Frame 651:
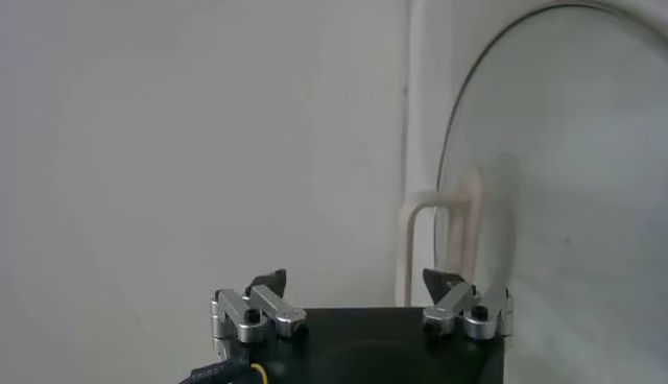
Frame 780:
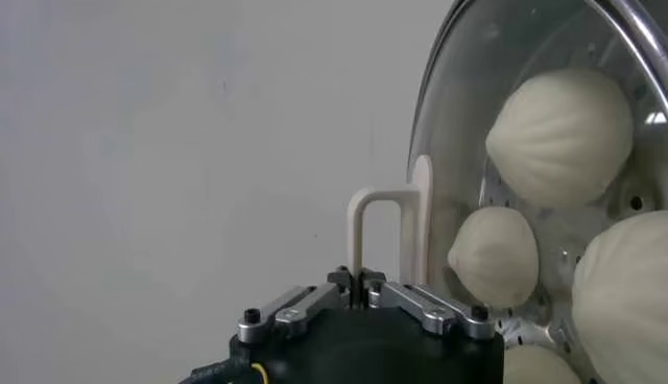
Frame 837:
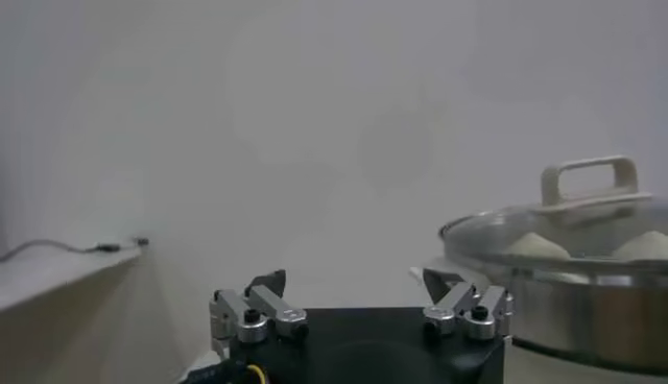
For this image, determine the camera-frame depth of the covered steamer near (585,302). 223mm.
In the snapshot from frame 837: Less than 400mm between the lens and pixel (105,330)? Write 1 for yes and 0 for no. 0
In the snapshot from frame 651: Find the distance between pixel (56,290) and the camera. 590mm.
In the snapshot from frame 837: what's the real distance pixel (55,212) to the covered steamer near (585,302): 827mm.
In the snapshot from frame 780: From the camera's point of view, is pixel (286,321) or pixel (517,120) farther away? Pixel (517,120).
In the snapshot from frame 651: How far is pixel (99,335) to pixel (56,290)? 107mm.
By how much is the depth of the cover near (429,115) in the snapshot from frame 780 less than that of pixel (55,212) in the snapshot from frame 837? 371mm.
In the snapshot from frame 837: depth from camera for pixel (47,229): 654mm.
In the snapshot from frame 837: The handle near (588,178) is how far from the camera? 666mm.
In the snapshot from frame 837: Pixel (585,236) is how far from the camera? 436mm.
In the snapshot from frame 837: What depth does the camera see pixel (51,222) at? 654mm.
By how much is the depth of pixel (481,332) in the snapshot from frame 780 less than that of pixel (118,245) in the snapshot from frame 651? 421mm.
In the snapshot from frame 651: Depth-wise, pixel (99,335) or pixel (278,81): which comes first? Pixel (278,81).
